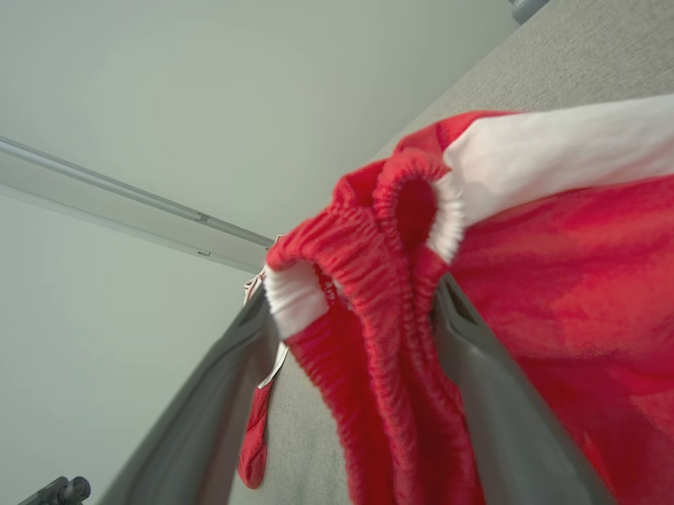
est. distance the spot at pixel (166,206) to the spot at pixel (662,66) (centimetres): 109.9
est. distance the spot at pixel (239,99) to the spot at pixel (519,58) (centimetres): 57.1
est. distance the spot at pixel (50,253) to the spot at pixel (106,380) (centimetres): 36.0
